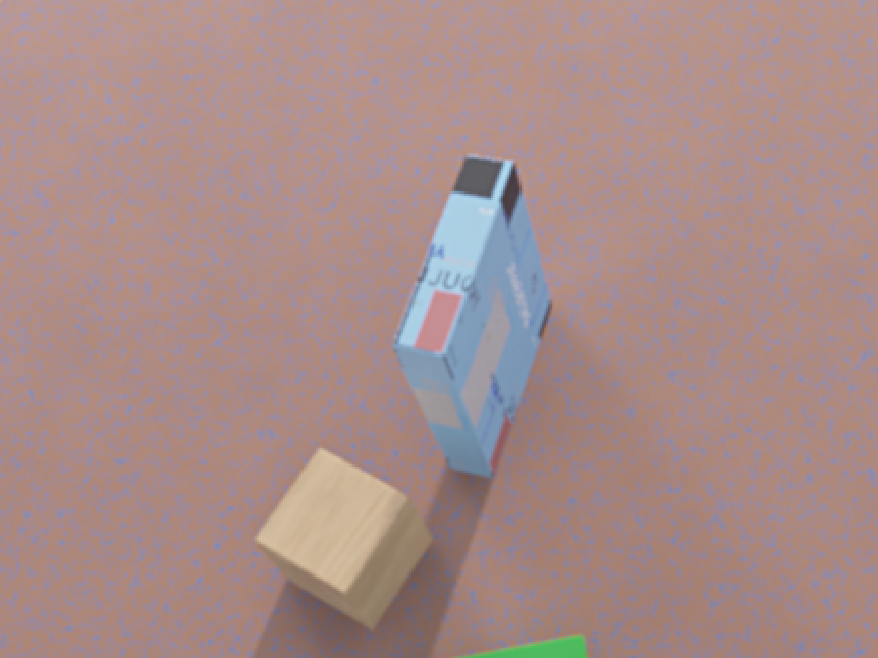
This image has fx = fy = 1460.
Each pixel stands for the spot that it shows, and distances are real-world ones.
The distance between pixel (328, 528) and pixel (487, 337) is 10 cm.
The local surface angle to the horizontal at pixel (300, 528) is 0 deg.
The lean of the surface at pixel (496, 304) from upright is 0 deg.
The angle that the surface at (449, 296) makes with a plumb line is 90 deg.
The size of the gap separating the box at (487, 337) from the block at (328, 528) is 3 cm.
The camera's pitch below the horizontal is 58 deg.
